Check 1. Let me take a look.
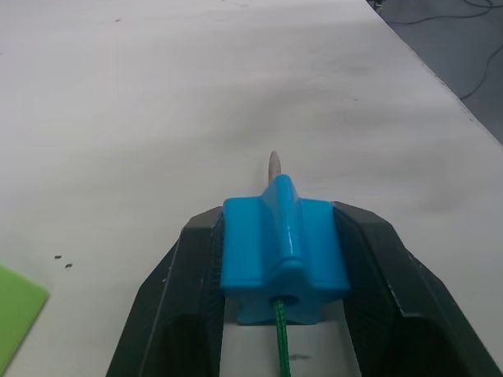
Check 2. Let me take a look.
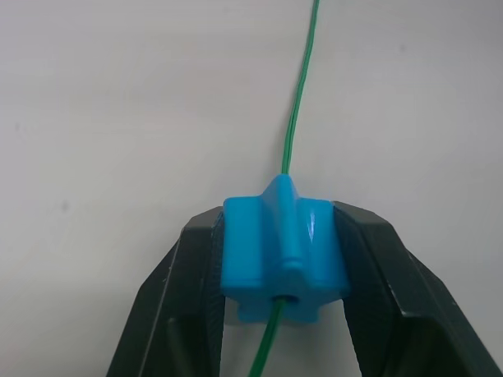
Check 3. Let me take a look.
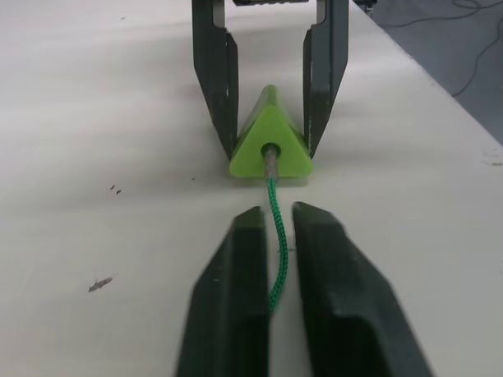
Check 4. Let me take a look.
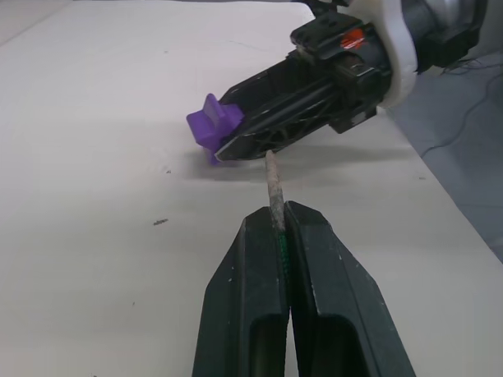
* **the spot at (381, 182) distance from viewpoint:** 20 centimeters
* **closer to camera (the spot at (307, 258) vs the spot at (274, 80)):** the spot at (307, 258)
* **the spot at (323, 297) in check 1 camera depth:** 8 centimeters
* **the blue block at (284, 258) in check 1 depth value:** 7 centimeters
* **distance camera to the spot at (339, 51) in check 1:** 20 centimeters
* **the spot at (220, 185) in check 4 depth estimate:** 19 centimeters
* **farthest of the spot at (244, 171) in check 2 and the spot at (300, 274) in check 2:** the spot at (244, 171) in check 2
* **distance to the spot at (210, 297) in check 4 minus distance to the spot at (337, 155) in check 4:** -15 centimeters
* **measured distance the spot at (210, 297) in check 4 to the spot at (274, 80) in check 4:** 17 centimeters
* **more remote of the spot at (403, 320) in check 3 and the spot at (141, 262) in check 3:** the spot at (141, 262) in check 3
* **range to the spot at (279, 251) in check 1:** 7 centimeters
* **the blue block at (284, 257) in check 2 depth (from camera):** 7 centimeters
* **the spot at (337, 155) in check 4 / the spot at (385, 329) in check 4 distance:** 17 centimeters
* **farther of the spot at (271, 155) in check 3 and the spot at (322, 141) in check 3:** the spot at (322, 141) in check 3
